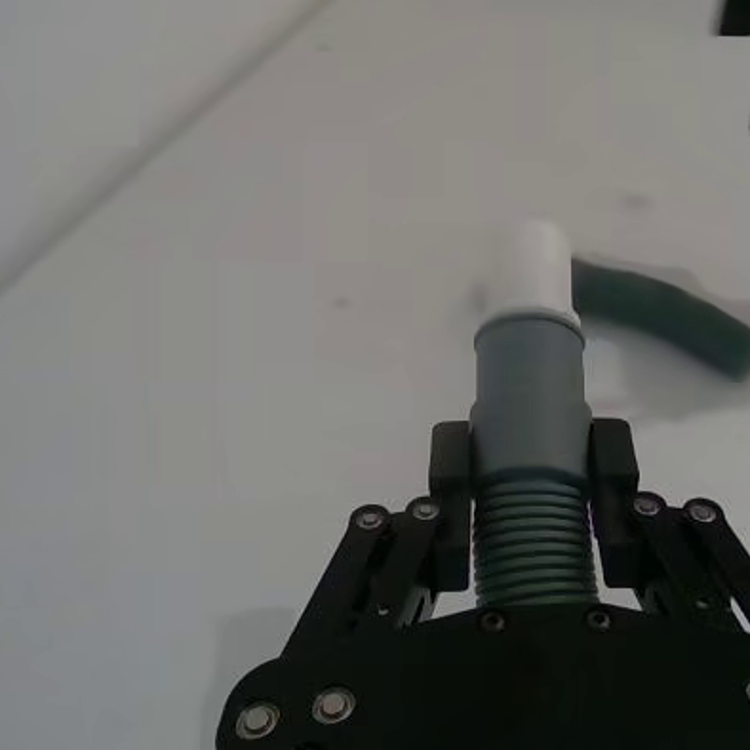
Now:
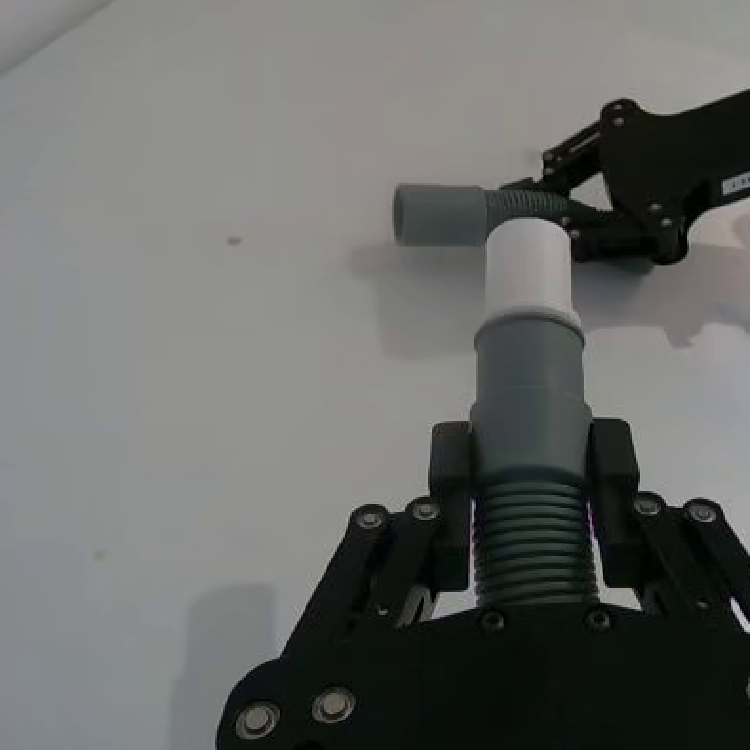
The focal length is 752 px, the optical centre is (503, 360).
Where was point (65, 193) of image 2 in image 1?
[205, 275]
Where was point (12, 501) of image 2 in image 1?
[141, 575]
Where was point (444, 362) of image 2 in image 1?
hidden
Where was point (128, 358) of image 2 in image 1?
[246, 437]
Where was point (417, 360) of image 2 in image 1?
hidden
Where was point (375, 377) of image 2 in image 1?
hidden
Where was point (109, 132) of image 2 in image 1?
[247, 211]
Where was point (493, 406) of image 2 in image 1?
on the gripper
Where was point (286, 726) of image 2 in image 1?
on the gripper
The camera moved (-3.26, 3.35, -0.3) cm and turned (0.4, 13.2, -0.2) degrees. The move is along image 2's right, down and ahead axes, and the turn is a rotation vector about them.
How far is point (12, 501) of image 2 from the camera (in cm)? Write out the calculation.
Match in image 1: (141, 575)
Lens distortion: small
Corrected for the turn = (141, 575) rotated by (-0.4, -13.2, 0.2) degrees = (-106, 613)
Parallax in x = -106 - 12 = -118 px
Pixels from centre = -106 - 503 = -609 px
Depth = (focal length · move right - pixels from centre · move ahead) / parallax = (752 · (-3.26) - (-609) · (-0.3)) / (-118) = (-2451.52 - 182.7) / (-118) = -2634.22 / (-118) = 22.3 cm
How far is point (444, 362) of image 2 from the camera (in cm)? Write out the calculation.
Match in image 1: hidden, so can't triangulate
Depth ≈ 32.1 cm
